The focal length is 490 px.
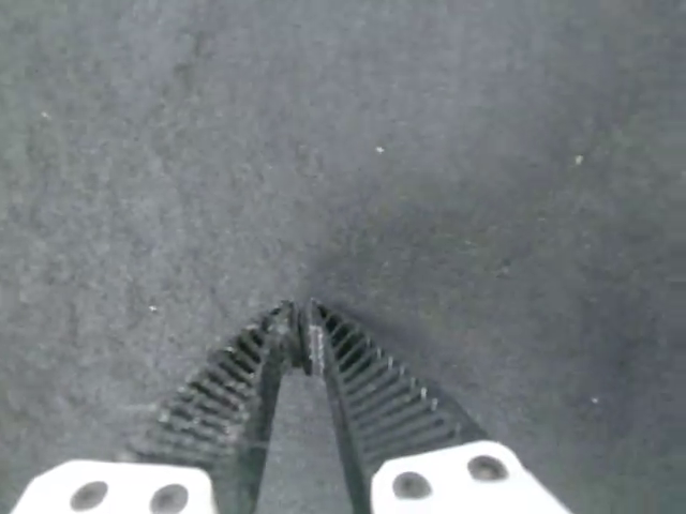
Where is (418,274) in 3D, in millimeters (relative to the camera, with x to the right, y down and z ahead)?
(21, 6, 125)

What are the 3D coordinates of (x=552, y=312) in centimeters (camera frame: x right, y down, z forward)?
(5.6, 1.6, 12.7)

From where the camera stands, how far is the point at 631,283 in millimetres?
126

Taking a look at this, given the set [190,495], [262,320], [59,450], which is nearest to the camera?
[190,495]

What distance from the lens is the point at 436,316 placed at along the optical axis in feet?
0.42

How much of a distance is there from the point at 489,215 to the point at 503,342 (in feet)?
0.11

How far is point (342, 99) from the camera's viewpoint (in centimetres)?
11.6

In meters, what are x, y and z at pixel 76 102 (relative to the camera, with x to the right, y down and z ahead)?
(-0.062, -0.035, 0.116)

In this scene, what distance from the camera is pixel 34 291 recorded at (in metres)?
0.12

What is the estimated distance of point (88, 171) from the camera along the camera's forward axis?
0.391ft

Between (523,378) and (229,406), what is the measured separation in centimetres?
8.1

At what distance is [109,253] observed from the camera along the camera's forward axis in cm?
12.3

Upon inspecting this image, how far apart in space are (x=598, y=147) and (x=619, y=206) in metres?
0.02

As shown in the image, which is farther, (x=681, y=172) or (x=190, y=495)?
(x=681, y=172)

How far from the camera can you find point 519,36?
114 mm

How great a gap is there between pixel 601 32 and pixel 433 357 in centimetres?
8.8

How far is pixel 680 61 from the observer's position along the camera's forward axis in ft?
0.38

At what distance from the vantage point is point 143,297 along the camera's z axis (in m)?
0.13

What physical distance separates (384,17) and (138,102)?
6.1cm

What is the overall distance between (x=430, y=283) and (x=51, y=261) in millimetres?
96

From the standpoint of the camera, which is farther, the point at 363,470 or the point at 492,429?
the point at 492,429

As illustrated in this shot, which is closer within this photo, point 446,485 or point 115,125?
point 446,485

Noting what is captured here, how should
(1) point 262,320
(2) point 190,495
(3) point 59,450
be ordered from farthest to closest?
(3) point 59,450
(1) point 262,320
(2) point 190,495
